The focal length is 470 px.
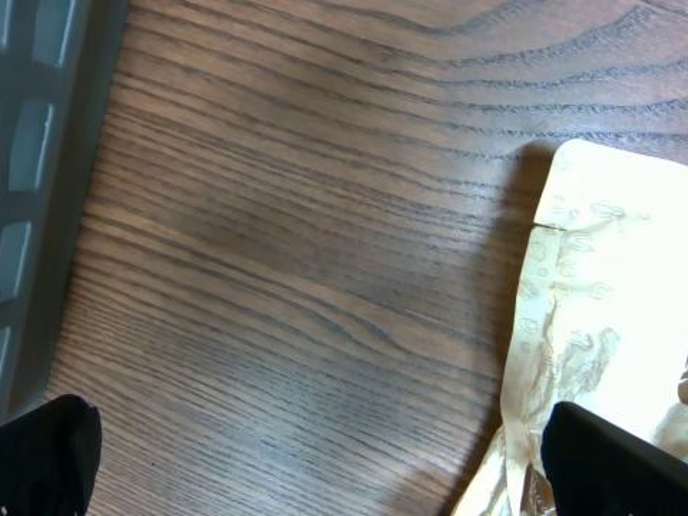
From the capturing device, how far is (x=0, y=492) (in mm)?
67

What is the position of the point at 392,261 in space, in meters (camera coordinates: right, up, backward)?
(0.017, -0.001, -0.173)

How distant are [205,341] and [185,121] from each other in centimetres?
8.7

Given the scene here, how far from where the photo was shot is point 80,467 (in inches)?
3.57

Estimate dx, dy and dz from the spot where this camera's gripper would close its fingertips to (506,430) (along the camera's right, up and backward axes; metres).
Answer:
(0.060, -0.023, -0.061)

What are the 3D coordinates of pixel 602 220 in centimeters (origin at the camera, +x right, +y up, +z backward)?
(7.2, 1.1, -13.5)

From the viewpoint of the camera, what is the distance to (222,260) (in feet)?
0.59

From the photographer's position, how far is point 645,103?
6.14 inches

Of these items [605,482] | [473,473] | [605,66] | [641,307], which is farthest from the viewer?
[473,473]

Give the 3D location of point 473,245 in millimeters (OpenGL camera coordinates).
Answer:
(46, 4, -169)

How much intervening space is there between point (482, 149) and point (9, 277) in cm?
15.8

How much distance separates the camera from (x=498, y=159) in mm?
164

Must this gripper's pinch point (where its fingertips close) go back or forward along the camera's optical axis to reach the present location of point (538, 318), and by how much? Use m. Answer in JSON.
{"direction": "forward", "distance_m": 0.043}

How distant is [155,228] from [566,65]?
0.520ft

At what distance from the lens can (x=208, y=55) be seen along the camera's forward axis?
0.550 ft

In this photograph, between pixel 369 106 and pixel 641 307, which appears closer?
pixel 641 307

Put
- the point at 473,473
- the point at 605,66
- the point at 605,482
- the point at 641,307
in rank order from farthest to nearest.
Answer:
the point at 473,473
the point at 605,66
the point at 641,307
the point at 605,482

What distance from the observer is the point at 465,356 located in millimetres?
176

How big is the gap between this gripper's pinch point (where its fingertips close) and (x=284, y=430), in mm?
103

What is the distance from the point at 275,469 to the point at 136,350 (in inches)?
3.03

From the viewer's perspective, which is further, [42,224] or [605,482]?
[42,224]

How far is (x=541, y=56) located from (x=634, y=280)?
0.08 m

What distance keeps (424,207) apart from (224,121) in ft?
0.26

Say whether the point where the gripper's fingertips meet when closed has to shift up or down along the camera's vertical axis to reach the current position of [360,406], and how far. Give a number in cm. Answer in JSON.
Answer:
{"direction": "down", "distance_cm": 2.5}

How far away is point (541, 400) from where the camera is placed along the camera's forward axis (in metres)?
0.14

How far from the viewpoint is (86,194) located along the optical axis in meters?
0.18

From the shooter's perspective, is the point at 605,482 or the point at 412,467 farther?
the point at 412,467
